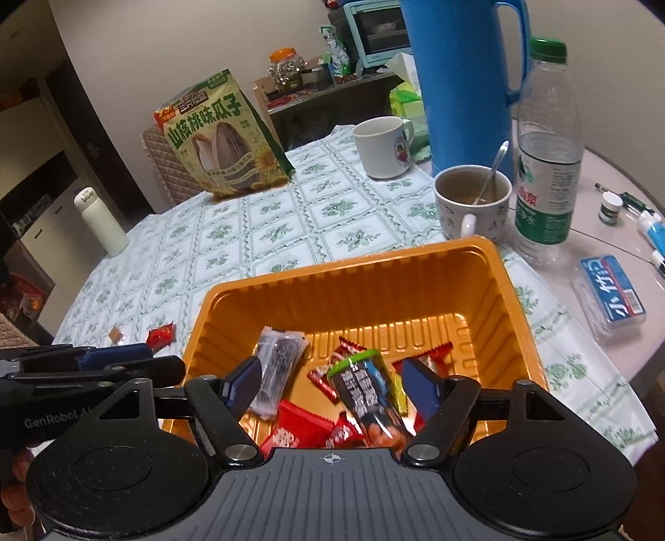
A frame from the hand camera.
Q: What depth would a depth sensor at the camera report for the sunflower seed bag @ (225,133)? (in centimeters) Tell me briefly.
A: Maybe 48.3 cm.
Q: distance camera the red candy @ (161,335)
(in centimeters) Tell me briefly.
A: 35.7 cm or so.
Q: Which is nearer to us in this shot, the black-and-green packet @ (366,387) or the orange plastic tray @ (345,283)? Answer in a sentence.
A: The nearer one is the black-and-green packet.
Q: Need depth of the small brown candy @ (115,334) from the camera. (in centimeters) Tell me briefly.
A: 40.0 cm.
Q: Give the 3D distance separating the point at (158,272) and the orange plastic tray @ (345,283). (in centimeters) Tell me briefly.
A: Close to 39.9 cm.
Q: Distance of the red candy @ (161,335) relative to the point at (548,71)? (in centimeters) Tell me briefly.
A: 49.0 cm
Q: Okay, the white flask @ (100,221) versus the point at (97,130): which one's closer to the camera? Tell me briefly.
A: The white flask @ (100,221), I think.
